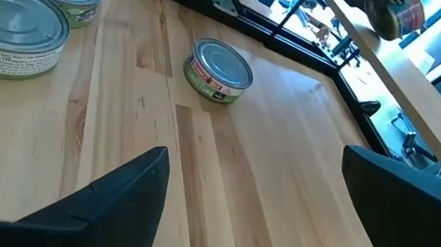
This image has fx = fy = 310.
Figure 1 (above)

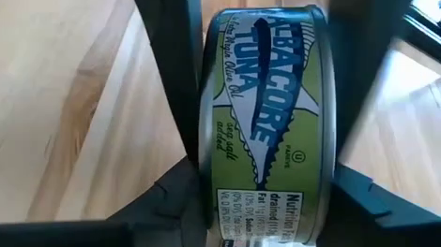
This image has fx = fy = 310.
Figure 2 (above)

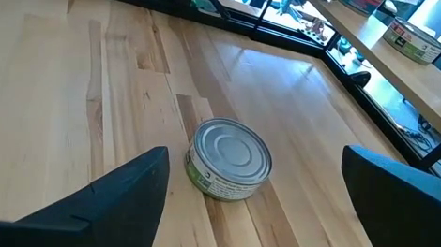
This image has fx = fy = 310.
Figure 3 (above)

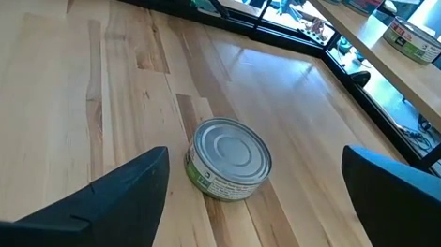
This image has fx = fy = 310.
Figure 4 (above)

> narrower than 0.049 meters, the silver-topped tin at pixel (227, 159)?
No.
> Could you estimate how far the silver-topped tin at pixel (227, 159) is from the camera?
About 0.291 meters.
